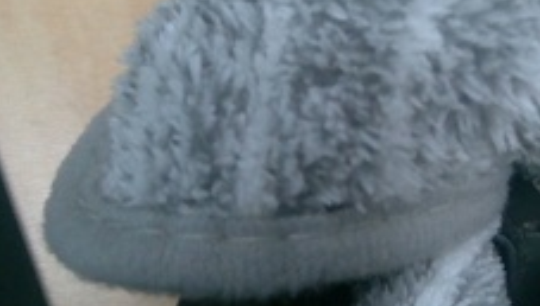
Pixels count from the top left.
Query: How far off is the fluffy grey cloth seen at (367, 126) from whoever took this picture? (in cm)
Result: 7.0cm
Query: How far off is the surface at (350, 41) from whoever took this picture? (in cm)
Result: 7.2cm
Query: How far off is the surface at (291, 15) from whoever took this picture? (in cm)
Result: 7.4cm
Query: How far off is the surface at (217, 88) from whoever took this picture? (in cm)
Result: 7.4cm
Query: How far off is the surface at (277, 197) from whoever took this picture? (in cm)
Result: 7.1cm
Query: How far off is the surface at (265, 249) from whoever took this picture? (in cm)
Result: 7.0cm
